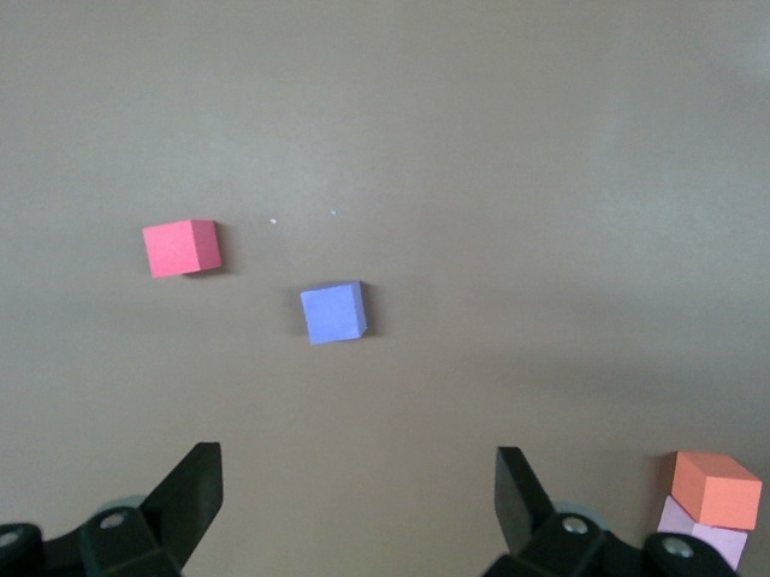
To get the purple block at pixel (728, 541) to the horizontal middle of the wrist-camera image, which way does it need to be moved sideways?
left
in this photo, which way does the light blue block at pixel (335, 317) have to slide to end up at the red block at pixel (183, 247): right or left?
left
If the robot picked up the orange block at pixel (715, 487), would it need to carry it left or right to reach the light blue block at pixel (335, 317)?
left
